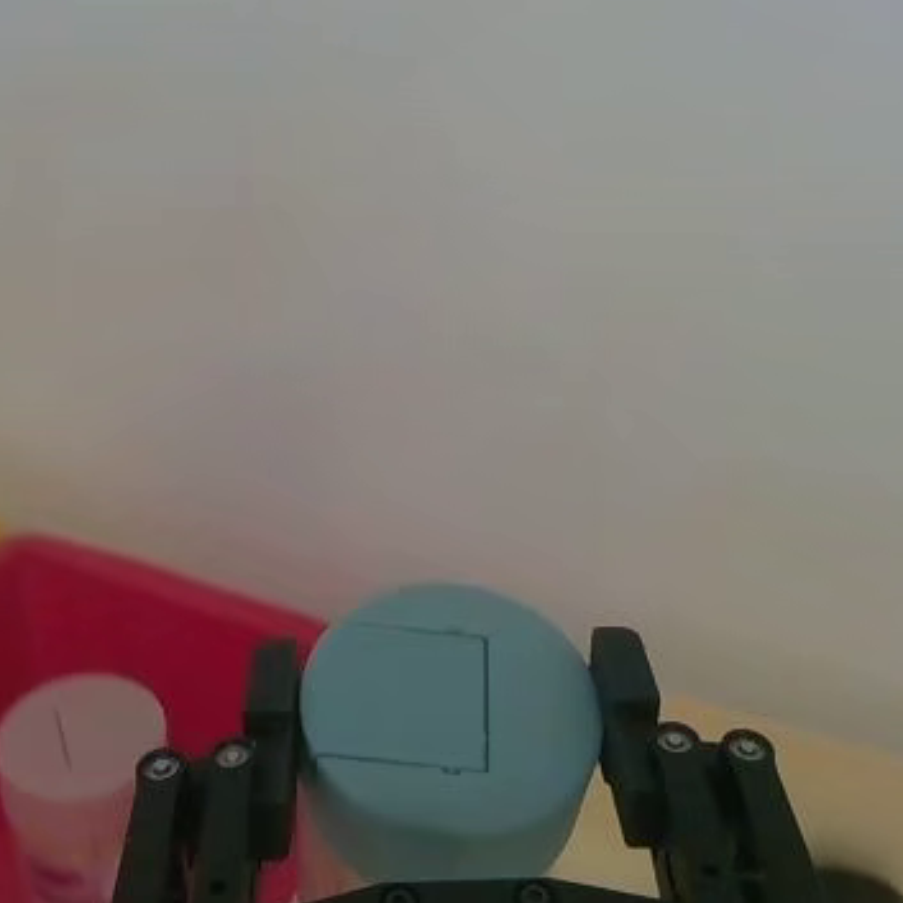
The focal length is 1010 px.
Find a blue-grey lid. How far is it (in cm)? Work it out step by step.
Position in the image: (446, 699)
Opposite edges: (305, 731), (599, 731)
Size in pixels = 599 - 305 = 294 px
Physical size: about 4.5 cm
Distance = focal length * physical size / size in pixels = 1010 * 4.5 / 294 = 15.5 cm
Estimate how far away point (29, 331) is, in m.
0.455
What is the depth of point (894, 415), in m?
0.346
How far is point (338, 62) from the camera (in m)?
0.356
